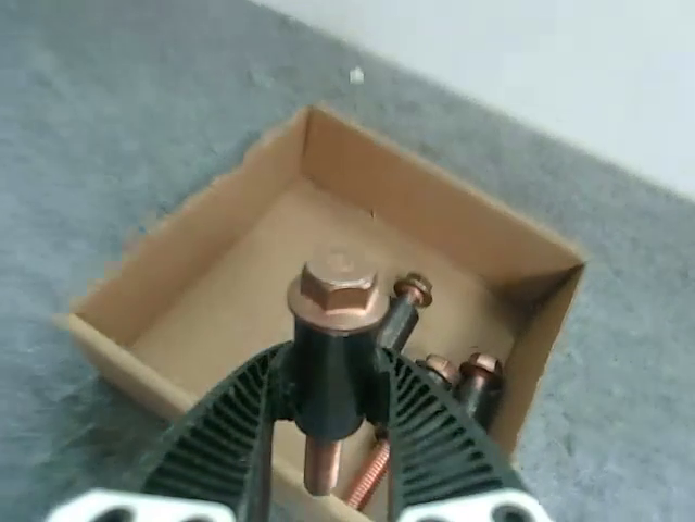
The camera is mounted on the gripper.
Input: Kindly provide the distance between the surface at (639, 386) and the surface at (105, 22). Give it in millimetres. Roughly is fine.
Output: 400mm
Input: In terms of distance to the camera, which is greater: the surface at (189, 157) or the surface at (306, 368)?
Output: The surface at (189, 157)
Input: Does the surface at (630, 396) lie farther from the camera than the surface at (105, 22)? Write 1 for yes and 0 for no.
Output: 0
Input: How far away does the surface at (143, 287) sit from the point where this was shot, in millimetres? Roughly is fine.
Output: 195mm
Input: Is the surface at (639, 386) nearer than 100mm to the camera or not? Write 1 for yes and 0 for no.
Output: 0
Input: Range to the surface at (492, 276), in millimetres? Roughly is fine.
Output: 263mm
